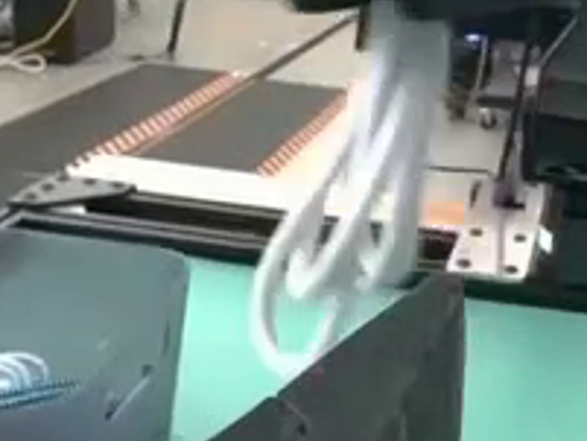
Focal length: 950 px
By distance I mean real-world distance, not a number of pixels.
Based on this photo, what's the distance between the spot at pixel (439, 313) and the spot at pixel (226, 378)?
Answer:
43.3cm
I need to know which is nearer the camera, the spot at pixel (4, 91) or the spot at pixel (42, 252).
Answer:
the spot at pixel (42, 252)
Estimate the camera's range to the spot at pixel (568, 156).
Answer:
53.7cm
how far behind the spot at pixel (343, 363), depth-wise, is the spot at pixel (568, 36)?
Answer:
43.8cm
Tell me the distance from the viewpoint to the spot at pixel (226, 378).
Answer:
51.8cm
Quick one: depth of the spot at pixel (439, 313)?
Answer:
9.4cm
The spot at pixel (42, 252) and the spot at pixel (343, 363): distance?
Answer:
43.9cm
